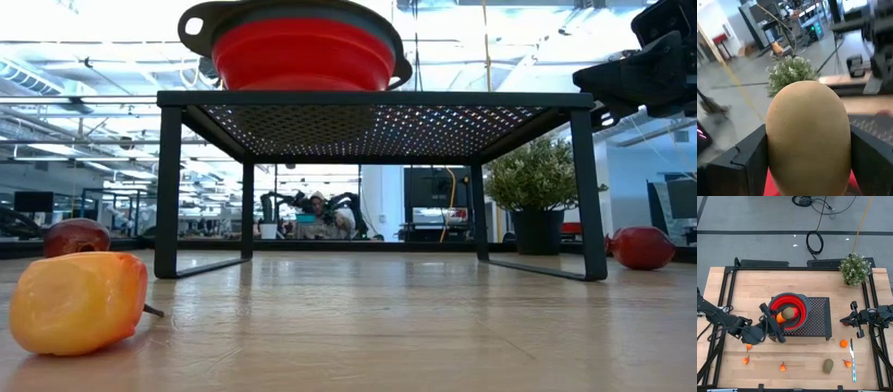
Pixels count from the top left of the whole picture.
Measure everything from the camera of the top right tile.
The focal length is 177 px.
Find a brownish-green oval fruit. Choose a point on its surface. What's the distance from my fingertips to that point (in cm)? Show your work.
Where the fingertips would meet: pixel (808, 130), depth ~ 11.0 cm
Brownish-green oval fruit: pixel (808, 139), depth ~ 8.4 cm
Forward = object depth - fingertip depth = 8.4 - 11.0 = -2.6 cm
Right of the fingertips ~ -0.2 cm
Down from the fingertips ~ 0.0 cm
Distance = sqrt(forward**2 + right**2 + down**2) = sqrt((-2.6)**2 + (-0.2)**2 + 0.0**2) = 2.6 cm
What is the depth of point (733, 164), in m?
0.060
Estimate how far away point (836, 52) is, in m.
3.716
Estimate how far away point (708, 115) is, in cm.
341.1
